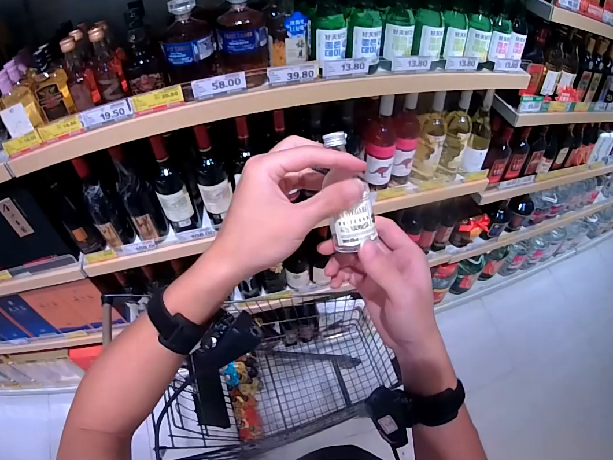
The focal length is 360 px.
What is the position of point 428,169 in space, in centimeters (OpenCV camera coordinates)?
(34.6, -17.2, 96.9)

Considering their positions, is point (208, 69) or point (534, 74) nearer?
point (208, 69)

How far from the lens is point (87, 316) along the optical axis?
106.8cm

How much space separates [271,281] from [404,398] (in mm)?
897

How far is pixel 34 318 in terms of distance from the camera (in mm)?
1036

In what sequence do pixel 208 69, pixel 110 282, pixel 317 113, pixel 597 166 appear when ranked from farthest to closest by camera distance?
pixel 597 166 → pixel 110 282 → pixel 317 113 → pixel 208 69

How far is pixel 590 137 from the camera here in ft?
3.48

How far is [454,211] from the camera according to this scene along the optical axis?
119.9cm

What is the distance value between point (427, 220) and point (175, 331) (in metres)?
1.07

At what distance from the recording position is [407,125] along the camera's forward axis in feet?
2.76

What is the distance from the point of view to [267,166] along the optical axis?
0.886 ft

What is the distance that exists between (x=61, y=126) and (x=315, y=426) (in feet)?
3.60

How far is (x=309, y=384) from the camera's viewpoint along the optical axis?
116.0cm

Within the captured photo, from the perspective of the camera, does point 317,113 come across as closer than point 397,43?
No

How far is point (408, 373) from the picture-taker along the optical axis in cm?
32.9

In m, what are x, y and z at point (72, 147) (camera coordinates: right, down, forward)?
(-0.441, -0.157, 0.559)

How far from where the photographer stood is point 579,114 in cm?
83.7

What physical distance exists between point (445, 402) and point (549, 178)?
1.23 m

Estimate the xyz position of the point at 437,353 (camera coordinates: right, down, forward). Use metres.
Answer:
(0.125, 0.117, 0.309)

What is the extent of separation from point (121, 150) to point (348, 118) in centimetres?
50.8

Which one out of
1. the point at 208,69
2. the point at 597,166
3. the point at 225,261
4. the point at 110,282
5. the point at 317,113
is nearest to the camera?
the point at 225,261

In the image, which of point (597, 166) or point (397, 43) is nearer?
point (397, 43)

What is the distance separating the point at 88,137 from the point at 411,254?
574mm
